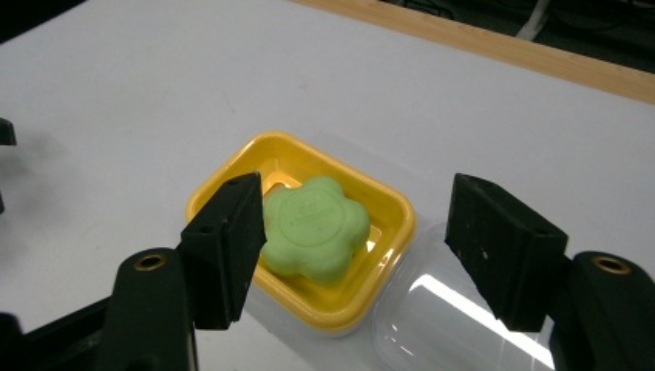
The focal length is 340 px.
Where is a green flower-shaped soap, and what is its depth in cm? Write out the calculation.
Pixel: (317, 221)
Edges: (314, 280), (318, 176)
Size in the image = √((318 - 314)² + (280 - 176)²) = 104 px
Real size ≈ 6.2 cm
Depth = focal length × real size / size in the image = 340 × 6.2 / 104 = 20.3 cm
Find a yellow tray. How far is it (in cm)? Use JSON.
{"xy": [331, 306], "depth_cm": 18.7}
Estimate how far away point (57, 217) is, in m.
0.26
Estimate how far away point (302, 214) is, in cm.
19.0
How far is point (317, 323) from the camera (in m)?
0.17
